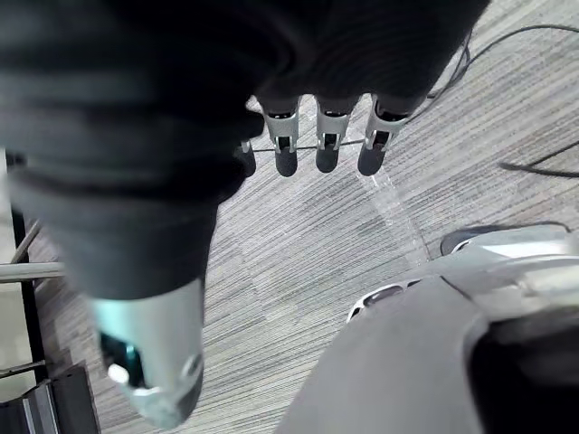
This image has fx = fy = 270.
dist the spot at <554, 268> to the spot at <565, 222> (mm)	451
dist the spot at <238, 209> to the spot at <554, 63> (mm)	689
dist the spot at <495, 77> to the spot at <422, 170> (mm)	195
camera proximity the spot at <238, 209> vs the spot at <456, 199>	spot at <456, 199>
depth order the spot at <554, 268> vs the spot at <554, 63> - farther	spot at <554, 63>
distance camera to the spot at <495, 77> (mm)	480
